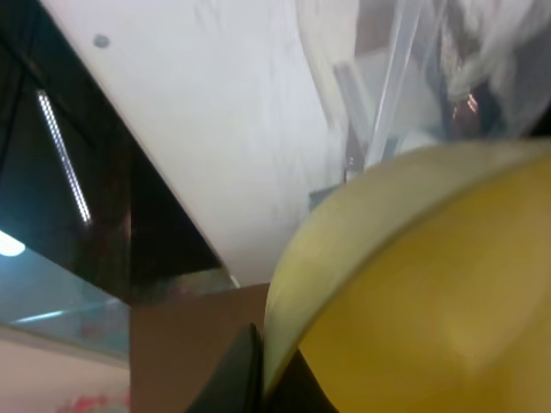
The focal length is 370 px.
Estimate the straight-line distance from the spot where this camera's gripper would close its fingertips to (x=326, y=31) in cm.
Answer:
29.0

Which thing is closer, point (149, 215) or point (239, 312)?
point (149, 215)

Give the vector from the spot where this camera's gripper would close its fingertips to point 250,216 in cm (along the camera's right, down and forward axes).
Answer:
(-5.8, -1.0, 83.7)

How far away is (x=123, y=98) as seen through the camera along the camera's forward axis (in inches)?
21.72

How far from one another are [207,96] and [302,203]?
1.370 feet

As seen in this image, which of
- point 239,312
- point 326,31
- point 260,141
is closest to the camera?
point 326,31

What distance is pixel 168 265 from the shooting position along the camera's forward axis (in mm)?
1159

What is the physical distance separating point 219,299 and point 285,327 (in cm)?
132.0

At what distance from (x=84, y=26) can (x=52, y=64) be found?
15.2 cm

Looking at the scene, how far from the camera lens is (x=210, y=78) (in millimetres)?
548

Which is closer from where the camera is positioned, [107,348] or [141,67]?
[141,67]

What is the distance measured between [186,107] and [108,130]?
18.0 cm

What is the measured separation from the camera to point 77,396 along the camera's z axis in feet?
6.70

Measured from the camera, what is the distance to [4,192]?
0.86 metres

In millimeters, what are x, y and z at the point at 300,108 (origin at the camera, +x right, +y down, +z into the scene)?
(42, -167, 634)

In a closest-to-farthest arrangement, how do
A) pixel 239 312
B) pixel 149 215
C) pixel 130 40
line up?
1. pixel 130 40
2. pixel 149 215
3. pixel 239 312

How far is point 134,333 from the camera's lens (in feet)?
4.31

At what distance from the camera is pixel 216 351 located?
125.2cm

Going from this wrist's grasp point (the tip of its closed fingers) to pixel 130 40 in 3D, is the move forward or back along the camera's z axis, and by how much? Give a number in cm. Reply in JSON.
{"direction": "forward", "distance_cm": 37.8}

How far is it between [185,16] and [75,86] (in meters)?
0.25

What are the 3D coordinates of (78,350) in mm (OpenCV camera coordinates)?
(-869, 636, 1604)

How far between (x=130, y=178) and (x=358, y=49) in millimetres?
623

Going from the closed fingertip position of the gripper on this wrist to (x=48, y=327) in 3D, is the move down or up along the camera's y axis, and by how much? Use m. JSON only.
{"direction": "down", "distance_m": 0.471}

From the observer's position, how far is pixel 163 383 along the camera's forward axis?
1.22m

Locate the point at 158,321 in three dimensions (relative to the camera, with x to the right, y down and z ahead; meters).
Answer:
(-0.420, 0.415, 1.326)

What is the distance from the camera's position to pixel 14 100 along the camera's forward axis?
660 millimetres
